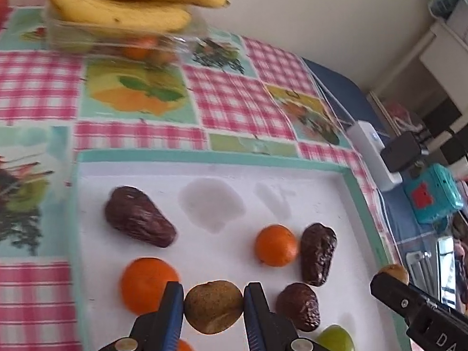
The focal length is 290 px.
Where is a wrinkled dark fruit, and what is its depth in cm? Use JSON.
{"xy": [132, 213], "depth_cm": 18.9}
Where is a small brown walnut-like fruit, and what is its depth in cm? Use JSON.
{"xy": [296, 302], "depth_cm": 20.7}
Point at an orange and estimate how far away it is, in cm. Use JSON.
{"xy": [145, 278], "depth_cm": 16.8}
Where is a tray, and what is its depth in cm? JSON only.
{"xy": [293, 194], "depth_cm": 29.9}
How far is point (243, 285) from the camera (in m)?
0.227
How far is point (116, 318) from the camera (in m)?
0.179
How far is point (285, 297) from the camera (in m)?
0.212
